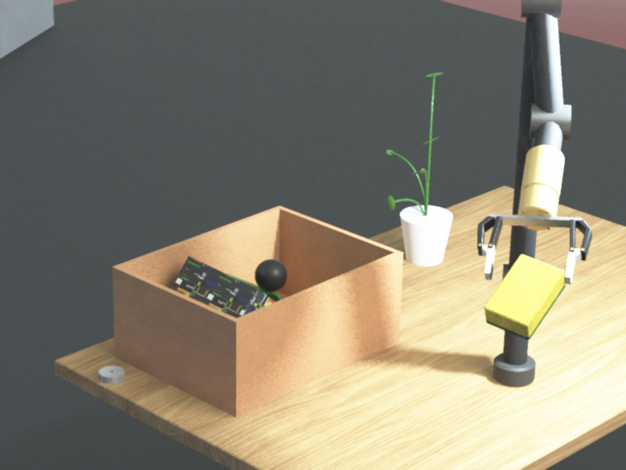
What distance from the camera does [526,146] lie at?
2780 millimetres

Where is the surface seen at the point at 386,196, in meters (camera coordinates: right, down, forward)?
(0.257, -0.135, 6.189)

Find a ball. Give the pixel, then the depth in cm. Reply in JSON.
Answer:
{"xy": [271, 275], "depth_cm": 303.9}

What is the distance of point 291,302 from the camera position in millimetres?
2887

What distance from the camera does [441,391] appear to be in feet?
9.723

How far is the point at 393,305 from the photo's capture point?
3094 mm

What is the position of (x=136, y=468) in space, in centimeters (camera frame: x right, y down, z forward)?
(-44.1, 58.3, 444.0)

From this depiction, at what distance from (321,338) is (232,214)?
3062mm

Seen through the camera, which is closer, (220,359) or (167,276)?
(220,359)

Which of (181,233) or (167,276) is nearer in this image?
(167,276)

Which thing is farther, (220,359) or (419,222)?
(419,222)

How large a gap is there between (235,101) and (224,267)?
156.68 inches

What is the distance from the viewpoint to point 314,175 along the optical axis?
20.864 feet

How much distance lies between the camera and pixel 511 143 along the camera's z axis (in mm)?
6713

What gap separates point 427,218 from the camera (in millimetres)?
3422

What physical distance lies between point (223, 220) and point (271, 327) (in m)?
3.103

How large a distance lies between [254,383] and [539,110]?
64.0 centimetres

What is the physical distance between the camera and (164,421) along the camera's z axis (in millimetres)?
2861
